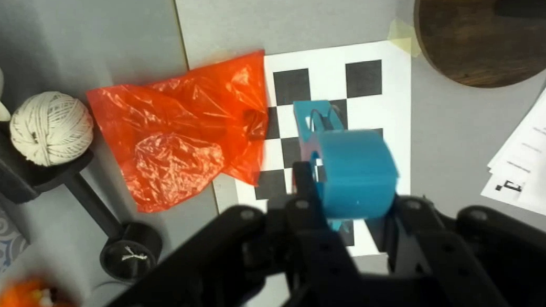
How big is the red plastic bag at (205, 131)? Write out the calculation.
Real size: about 18.1 cm
Edge pixels: (113, 153), (267, 117)
Size in pixels = sqrt((267 - 113)^2 + (153 - 117)^2) = 158 px
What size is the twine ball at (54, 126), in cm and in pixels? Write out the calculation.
Real size: about 7.9 cm
Edge pixels: (25, 156), (80, 101)
Size in pixels = sqrt((80 - 25)^2 + (156 - 101)^2) = 78 px
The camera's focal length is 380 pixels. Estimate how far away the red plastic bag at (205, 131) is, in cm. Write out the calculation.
Distance = focal length * real size / size in pixels = 380 * 18.1 / 158 = 43.5 cm
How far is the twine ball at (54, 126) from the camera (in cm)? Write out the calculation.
Distance = focal length * real size / size in pixels = 380 * 7.9 / 78 = 38.5 cm
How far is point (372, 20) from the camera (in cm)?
41.0
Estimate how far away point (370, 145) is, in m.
0.141
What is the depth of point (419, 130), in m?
0.448
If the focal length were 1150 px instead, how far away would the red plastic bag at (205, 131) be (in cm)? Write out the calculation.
Distance = focal length * real size / size in pixels = 1150 * 18.1 / 158 = 131.7 cm
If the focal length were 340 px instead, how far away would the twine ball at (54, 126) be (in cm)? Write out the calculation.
Distance = focal length * real size / size in pixels = 340 * 7.9 / 78 = 34.4 cm
